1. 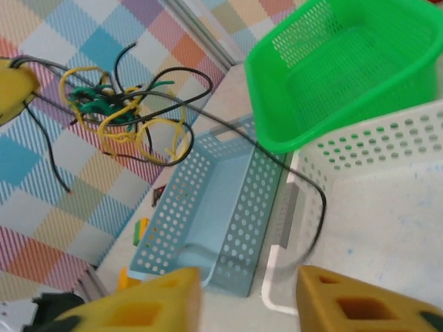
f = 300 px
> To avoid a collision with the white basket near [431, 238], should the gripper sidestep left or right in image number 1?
Left.
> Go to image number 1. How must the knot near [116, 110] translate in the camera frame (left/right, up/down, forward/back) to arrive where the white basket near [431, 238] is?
30.3 centimetres to the right; 12.2 centimetres down; 3.8 centimetres forward.
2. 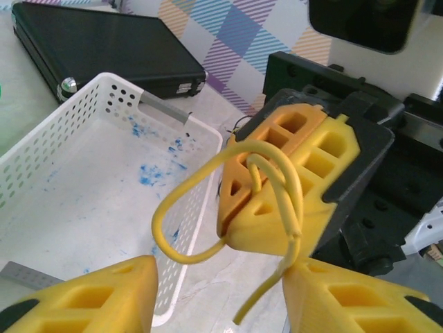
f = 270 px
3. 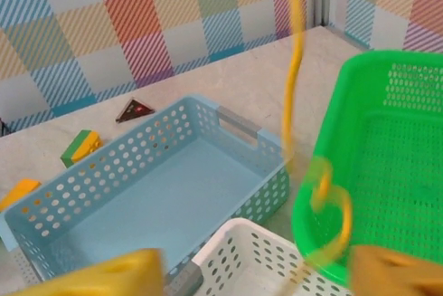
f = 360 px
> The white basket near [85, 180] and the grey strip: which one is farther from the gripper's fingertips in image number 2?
The white basket.
